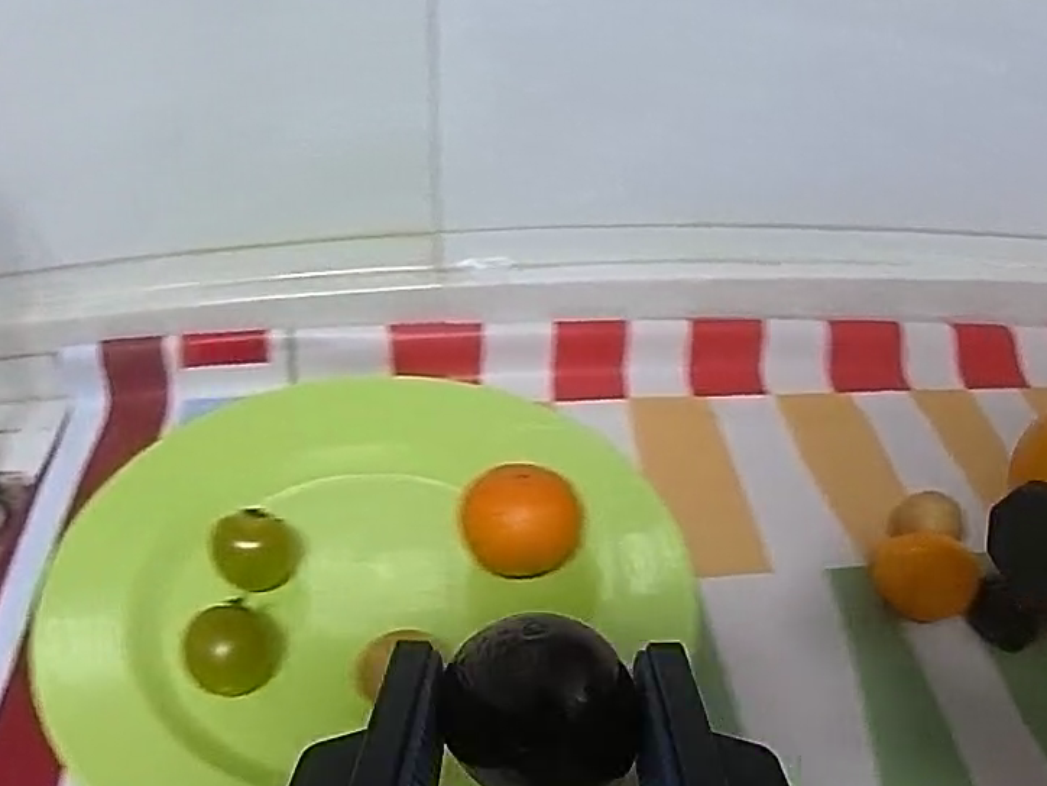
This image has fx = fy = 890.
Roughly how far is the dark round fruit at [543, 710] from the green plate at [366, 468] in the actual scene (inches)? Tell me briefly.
I get 9.6 inches.

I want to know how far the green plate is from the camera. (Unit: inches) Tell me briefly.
Close to 13.3 inches.

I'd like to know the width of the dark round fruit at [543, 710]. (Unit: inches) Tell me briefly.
I'd say 1.0 inches.

